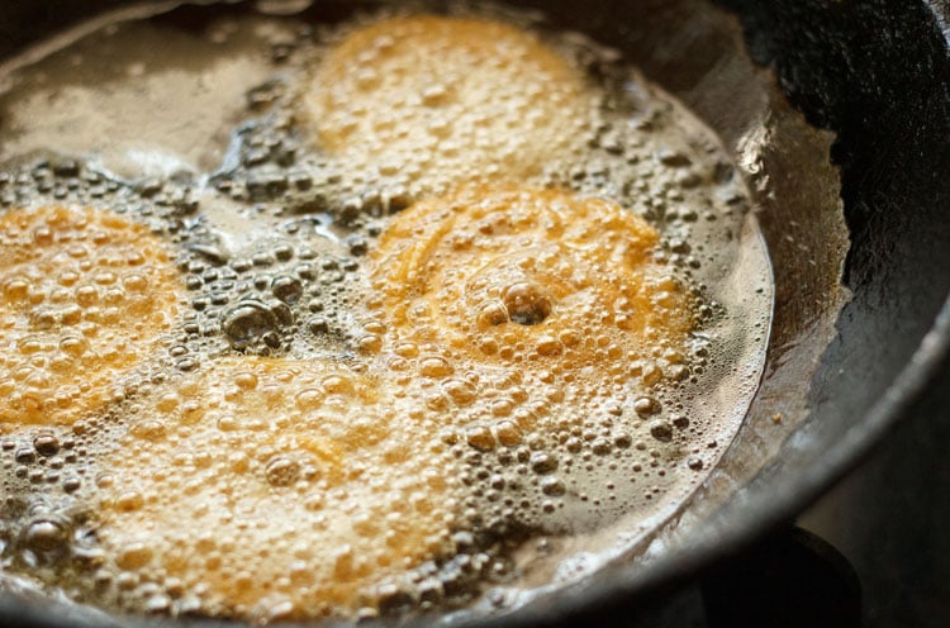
the fried dough disc seen at 272,490 distance from viewpoint - 15.6 inches
depth of the spot at pixel 834,96 - 18.4 inches
sensor-to-spot at pixel 203,388 distance - 16.5 inches
